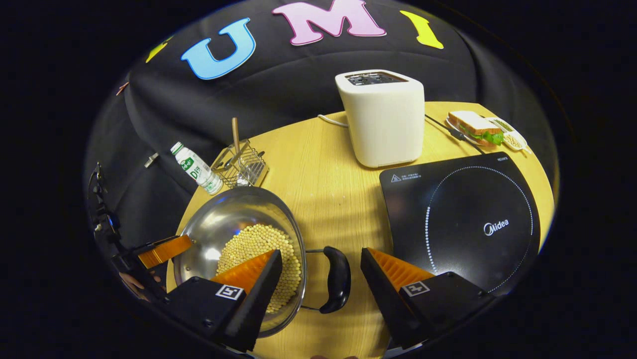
Find the distance between the surface at (204, 115) and the surface at (353, 278). Answer in inches. Round it. Format: JSON
=> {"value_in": 32}
Compare the surface at (286, 277) with the surface at (234, 161): which one is closer to the camera? Format: JSON
=> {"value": "surface at (286, 277)"}
Please report the distance between the lens and the surface at (204, 115). Answer in inches. Round it. Format: JSON
=> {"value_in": 20}
I want to know how far the surface at (449, 124) is from the camera. Answer in inches. Round it. Format: JSON
=> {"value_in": 11}
